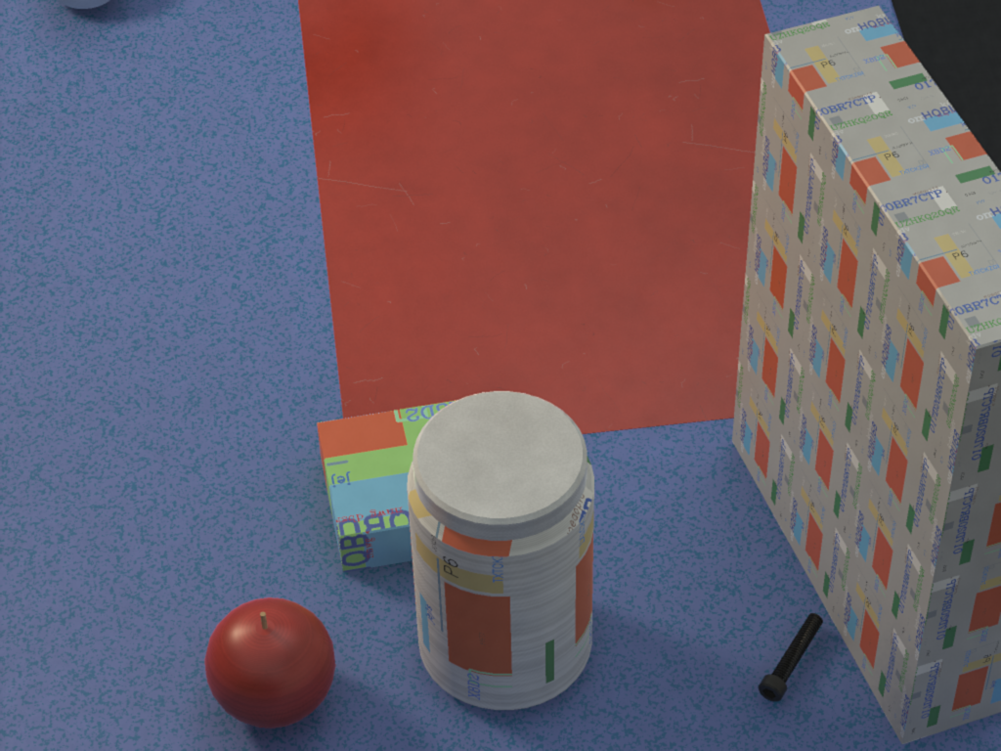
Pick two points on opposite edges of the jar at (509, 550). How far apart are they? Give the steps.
Actual span ≈ 8.1 cm
Endpoints: (412, 550), (592, 550)
Apparent span = 592 - 412 = 180 px
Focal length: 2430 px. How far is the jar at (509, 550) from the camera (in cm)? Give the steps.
Depth = focal length × actual span / apparent span = 2430 × 8.1 / 180 = 109.3 cm
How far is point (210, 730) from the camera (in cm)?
114.1
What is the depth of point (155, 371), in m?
1.294
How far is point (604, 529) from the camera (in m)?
1.217
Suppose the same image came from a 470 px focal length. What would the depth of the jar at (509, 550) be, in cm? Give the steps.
Depth = focal length × actual span / apparent span = 470 × 8.1 / 180 = 21.1 cm
